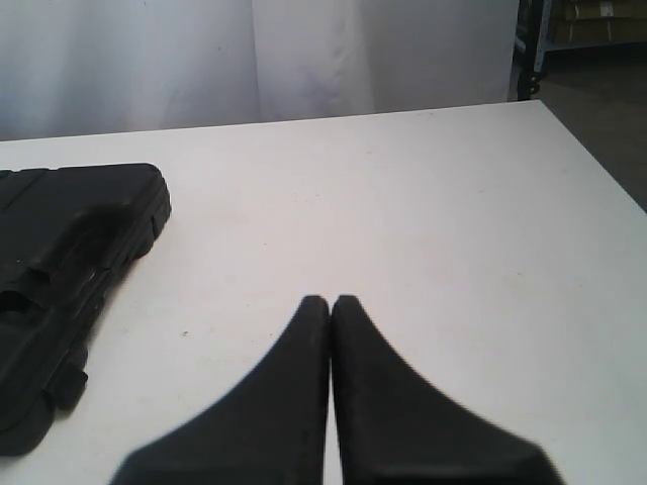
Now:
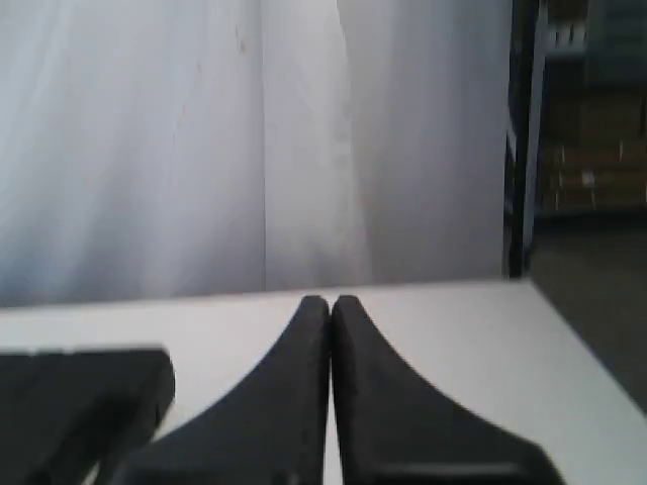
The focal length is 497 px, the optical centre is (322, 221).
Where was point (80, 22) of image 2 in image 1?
out of view
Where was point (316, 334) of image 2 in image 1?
on the gripper
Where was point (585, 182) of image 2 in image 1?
[603, 14]
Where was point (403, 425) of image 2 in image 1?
on the gripper
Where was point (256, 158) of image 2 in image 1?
out of view
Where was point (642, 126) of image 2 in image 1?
out of view
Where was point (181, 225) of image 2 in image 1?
[163, 48]
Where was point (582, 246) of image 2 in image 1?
[591, 84]
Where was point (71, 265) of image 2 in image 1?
[50, 93]
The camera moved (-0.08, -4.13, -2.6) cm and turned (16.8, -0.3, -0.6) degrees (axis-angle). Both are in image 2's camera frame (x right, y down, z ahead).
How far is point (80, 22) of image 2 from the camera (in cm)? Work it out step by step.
Same point in image 1: out of view, so can't triangulate
Depth ≈ 75.5 cm
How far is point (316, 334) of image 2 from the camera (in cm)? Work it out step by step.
Same point in image 1: it moves with the camera, so can't triangulate
Depth ≈ 9.5 cm
